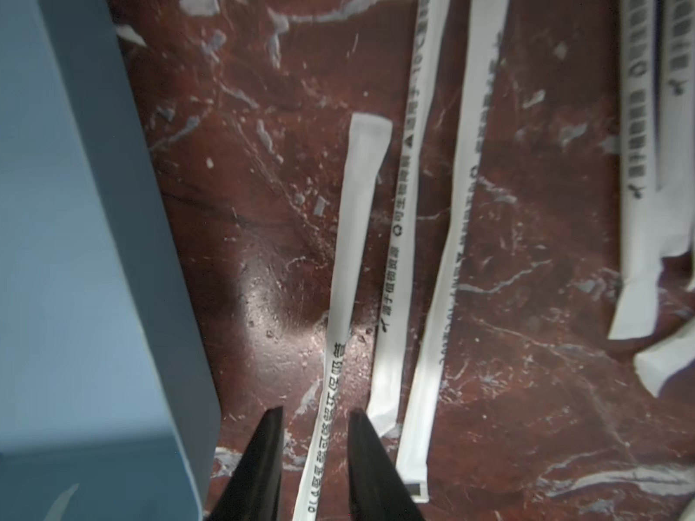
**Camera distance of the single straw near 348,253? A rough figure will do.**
The distance from the camera to the single straw near 348,253 is 12 cm.

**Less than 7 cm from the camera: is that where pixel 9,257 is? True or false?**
false

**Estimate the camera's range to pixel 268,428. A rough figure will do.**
In camera coordinates, pixel 268,428 has a depth of 8 cm.

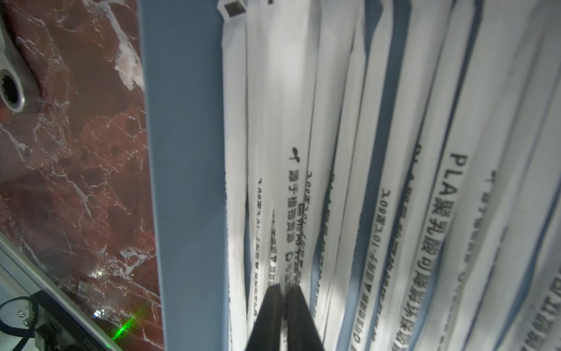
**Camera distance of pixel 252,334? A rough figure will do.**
The distance from the camera to pixel 252,334 is 7 cm.

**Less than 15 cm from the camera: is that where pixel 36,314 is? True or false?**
false

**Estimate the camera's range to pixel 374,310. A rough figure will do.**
In camera coordinates, pixel 374,310 has a depth of 10 cm.

